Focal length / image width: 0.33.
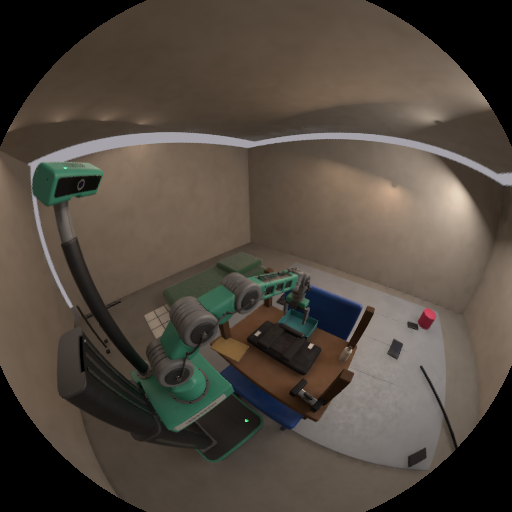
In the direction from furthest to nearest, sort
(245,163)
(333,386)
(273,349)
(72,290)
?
(245,163), (72,290), (273,349), (333,386)

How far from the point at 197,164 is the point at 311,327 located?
10.113 feet

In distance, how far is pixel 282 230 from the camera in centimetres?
357.9

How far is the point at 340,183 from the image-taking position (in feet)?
7.876

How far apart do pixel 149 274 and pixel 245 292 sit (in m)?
2.835

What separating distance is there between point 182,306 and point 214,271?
228.5cm

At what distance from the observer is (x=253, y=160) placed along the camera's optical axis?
340.0cm

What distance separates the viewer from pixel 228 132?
2713mm

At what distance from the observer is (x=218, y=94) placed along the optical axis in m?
1.196

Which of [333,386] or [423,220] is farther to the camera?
[423,220]

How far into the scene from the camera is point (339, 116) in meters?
1.595

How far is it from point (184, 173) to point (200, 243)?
1.409 metres

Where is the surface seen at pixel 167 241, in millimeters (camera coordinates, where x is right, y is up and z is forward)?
(-1570, 257, 2687)

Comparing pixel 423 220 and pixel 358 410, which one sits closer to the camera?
pixel 358 410

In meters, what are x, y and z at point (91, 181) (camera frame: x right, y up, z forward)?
(-0.377, 0.171, 0.223)

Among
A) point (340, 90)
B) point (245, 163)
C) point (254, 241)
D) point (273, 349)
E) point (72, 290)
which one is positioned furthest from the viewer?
point (254, 241)

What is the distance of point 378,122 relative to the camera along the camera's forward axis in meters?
1.380

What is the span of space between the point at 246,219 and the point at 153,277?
250.7cm

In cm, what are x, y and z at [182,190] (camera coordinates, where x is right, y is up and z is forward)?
(-129.9, 115.8, 261.6)

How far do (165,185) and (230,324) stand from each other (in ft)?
7.800

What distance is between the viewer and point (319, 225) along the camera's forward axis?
295.8 cm

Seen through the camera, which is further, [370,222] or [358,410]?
[370,222]

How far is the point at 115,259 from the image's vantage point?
79.17 inches
